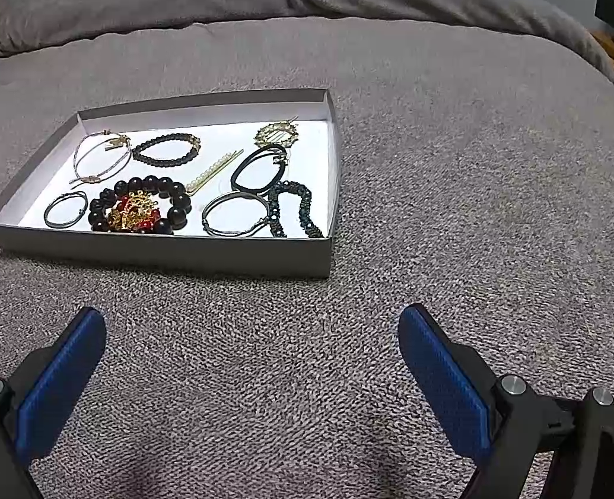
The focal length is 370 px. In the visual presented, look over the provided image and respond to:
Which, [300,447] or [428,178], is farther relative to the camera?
[428,178]

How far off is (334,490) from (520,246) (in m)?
0.20

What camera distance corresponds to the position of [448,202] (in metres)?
0.27

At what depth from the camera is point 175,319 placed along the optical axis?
0.21 metres

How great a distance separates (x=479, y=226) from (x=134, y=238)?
9.40 inches

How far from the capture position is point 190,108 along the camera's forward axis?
34.1 centimetres

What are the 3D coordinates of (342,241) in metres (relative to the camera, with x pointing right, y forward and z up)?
(0.024, 0.247, 0.005)

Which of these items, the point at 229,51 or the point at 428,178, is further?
the point at 229,51

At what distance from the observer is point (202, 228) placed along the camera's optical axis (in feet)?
0.85

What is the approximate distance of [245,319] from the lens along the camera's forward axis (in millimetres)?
208

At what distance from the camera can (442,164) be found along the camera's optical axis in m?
0.30

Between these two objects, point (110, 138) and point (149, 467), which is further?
point (110, 138)

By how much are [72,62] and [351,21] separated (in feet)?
1.85

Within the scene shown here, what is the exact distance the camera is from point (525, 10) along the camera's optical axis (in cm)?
55.4

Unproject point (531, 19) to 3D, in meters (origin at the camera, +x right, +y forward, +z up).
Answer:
(0.511, 0.559, 0.460)

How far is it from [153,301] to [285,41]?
0.48 m

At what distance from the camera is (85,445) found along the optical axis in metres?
0.15
